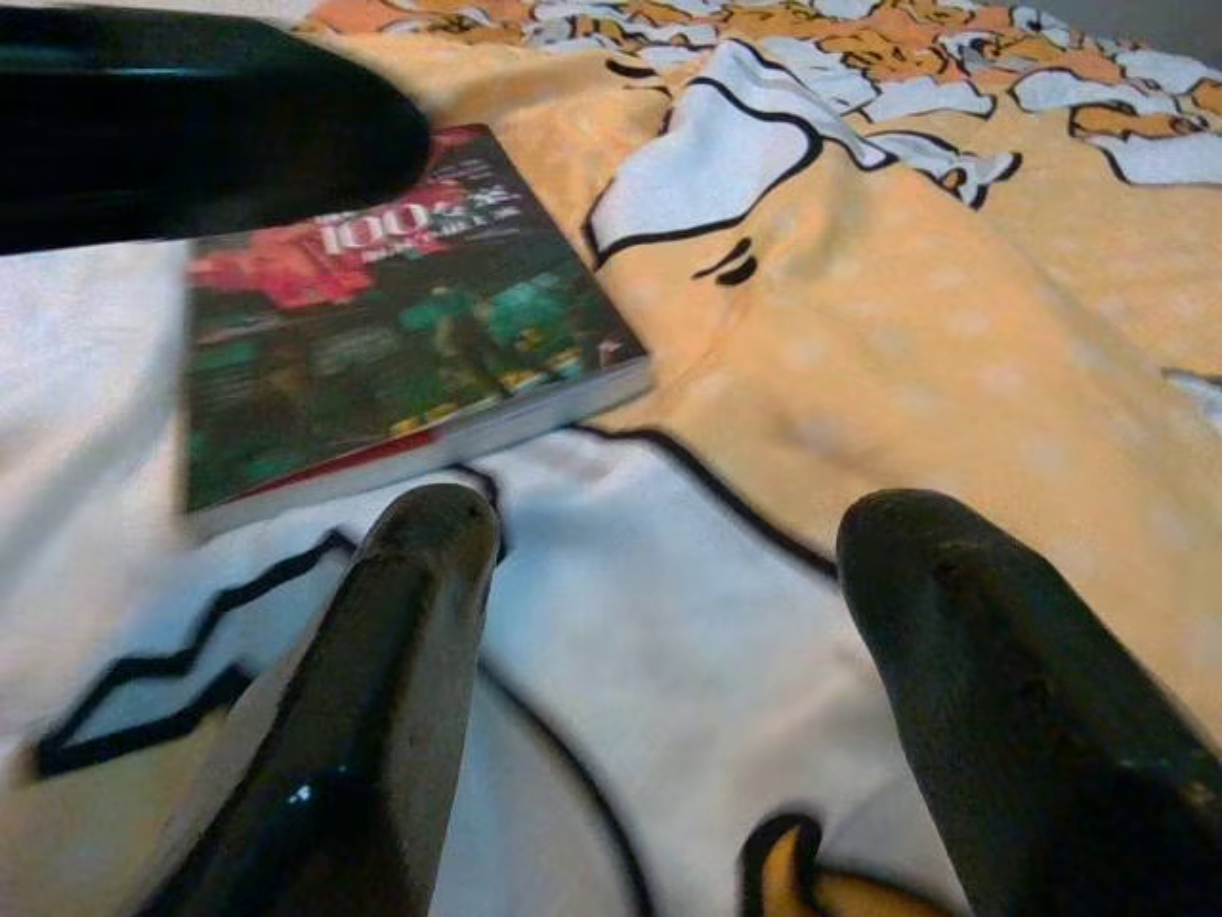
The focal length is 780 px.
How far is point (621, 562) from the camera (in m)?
0.188
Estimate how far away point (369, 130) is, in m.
0.125
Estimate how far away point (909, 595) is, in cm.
8.6
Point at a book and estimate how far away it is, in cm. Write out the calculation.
Pixel: (409, 335)
Edges: (186, 397), (574, 250)
Size in the image = √((574 - 186)² + (397 - 250)²) = 415 px
Actual size ≈ 13.7 cm
Depth = focal length × actual size / size in the image = 780 × 13.7 / 415 = 25.7 cm
